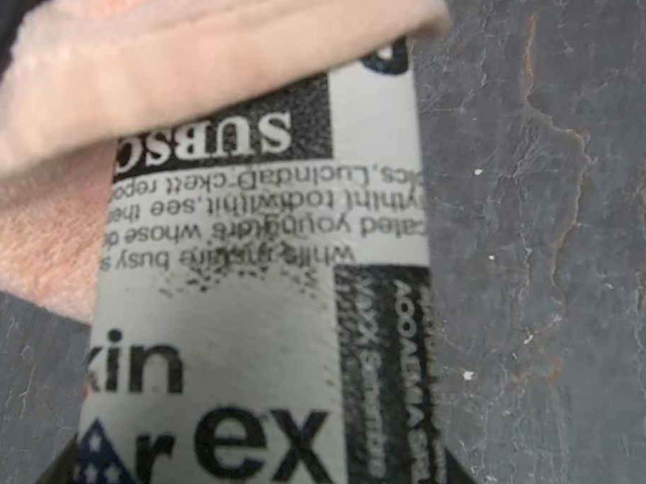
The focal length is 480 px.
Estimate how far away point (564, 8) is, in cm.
35.3
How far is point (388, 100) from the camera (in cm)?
8.7
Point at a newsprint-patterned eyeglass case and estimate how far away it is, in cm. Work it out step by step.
Position in the image: (264, 338)
Opposite edges: (94, 320), (430, 320)
Size in the image = 430 - 94 = 336 px
True size ~ 5.6 cm
Distance = focal length * true size / size in the image = 480 * 5.6 / 336 = 8.0 cm
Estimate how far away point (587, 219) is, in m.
0.29
